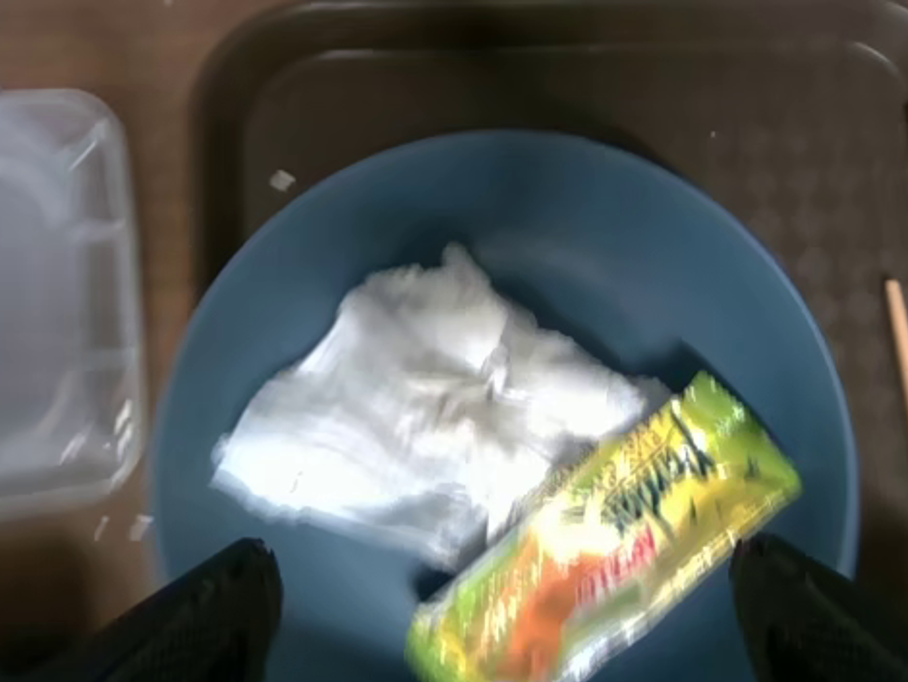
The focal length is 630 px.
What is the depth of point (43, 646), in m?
0.206
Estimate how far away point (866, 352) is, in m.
0.243
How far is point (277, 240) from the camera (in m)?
0.181
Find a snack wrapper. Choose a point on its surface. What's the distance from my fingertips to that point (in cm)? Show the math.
Where the fingertips would meet: pixel (495, 571), depth ≈ 9.5 cm
Snack wrapper: pixel (640, 518), depth ≈ 20.3 cm
Forward = object depth - fingertip depth = 20.3 - 9.5 = 10.8 cm
Right of the fingertips ≈ 4.6 cm
Down from the fingertips ≈ 2.1 cm
Total distance = √(forward² + right² + down²) = √(10.8² + 4.6² + 2.1²) = 11.9 cm
